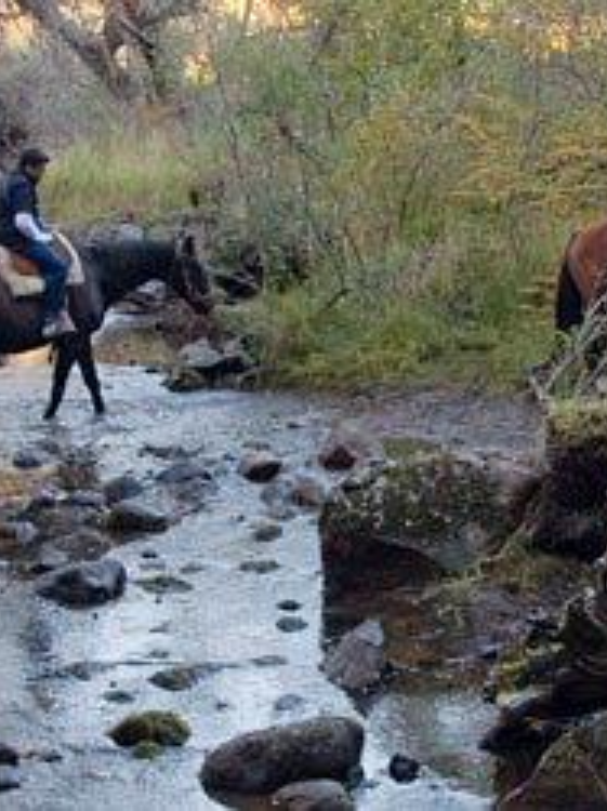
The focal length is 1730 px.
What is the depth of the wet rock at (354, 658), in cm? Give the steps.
Endpoints: (364, 620), (364, 697)
Physical size ~ 34.0 cm
Apparent size = 697 - 620 = 77 px
Distance = focal length * physical size / apparent size = 1730 * 34.0 / 77 = 763.9 cm
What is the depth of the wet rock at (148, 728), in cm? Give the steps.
Endpoints: (105, 731), (192, 731)
Physical size ~ 34.5 cm
Apparent size = 192 - 105 = 87 px
Distance = focal length * physical size / apparent size = 1730 * 34.5 / 87 = 686.0 cm
